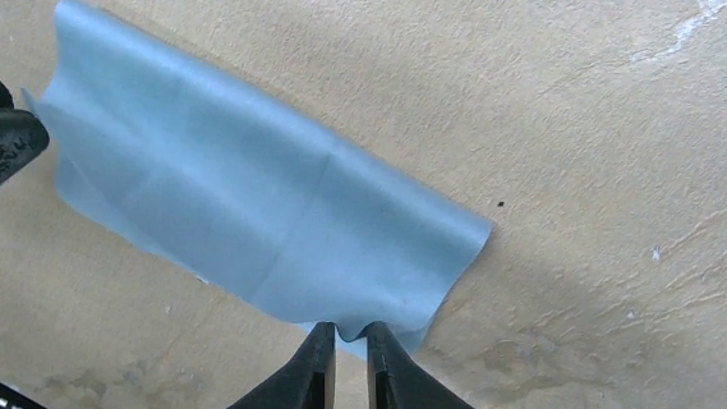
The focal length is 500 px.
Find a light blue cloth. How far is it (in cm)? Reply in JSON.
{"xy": [225, 183], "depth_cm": 16.1}
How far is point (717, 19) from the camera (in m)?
0.123
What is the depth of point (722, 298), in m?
0.146
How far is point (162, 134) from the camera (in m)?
0.159
